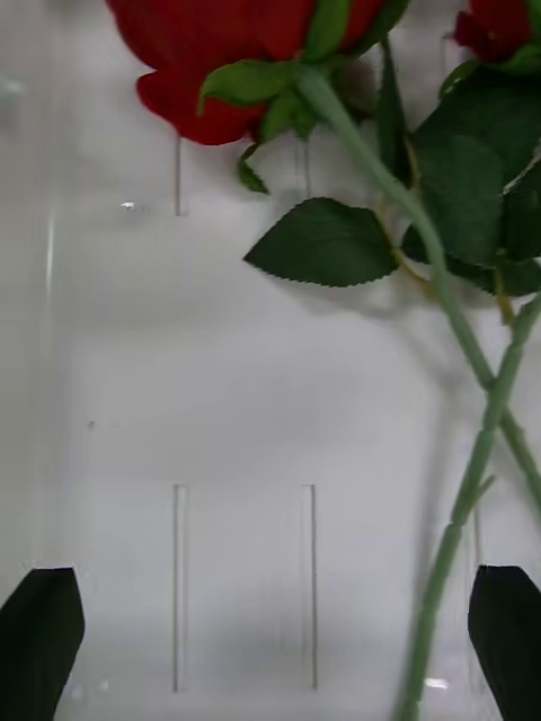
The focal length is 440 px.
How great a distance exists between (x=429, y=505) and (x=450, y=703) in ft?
0.22

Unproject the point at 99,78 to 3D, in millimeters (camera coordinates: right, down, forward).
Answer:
(-70, -120, 185)

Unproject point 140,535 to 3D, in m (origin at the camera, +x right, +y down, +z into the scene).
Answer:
(-0.047, 0.066, 0.167)

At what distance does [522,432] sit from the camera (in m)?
0.17

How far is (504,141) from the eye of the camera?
0.16 meters

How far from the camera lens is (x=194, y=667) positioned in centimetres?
16.2

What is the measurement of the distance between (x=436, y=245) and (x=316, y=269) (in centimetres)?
4.4

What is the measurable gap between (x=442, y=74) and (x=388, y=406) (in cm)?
13.8

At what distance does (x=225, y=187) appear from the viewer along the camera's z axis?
17.8 cm

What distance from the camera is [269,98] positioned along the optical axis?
0.15 meters

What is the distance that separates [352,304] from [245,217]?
2.16 inches

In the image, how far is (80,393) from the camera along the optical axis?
0.566 feet

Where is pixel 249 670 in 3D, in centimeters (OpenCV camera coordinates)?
(-0.5, 11.2, 15.9)

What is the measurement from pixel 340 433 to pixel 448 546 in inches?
2.22

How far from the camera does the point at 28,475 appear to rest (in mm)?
173

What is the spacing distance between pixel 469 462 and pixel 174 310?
0.416 ft

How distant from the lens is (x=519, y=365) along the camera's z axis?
165 mm

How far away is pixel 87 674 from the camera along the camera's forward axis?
163 millimetres
